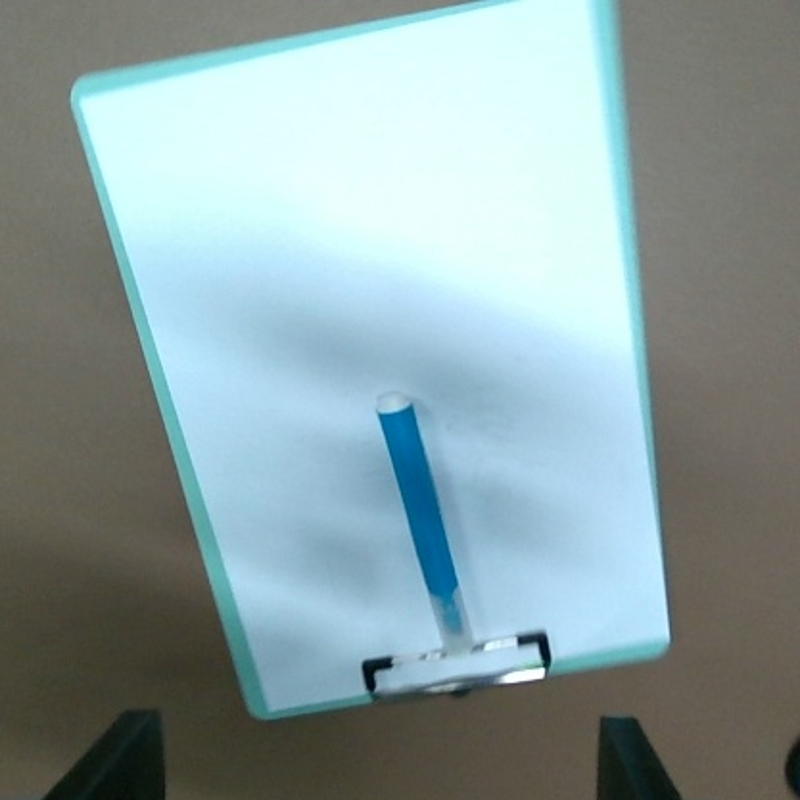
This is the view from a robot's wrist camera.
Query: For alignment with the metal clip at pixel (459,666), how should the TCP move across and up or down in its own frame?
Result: 25 mm right; 68 mm down
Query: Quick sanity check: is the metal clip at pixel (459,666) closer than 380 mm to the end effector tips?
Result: Yes
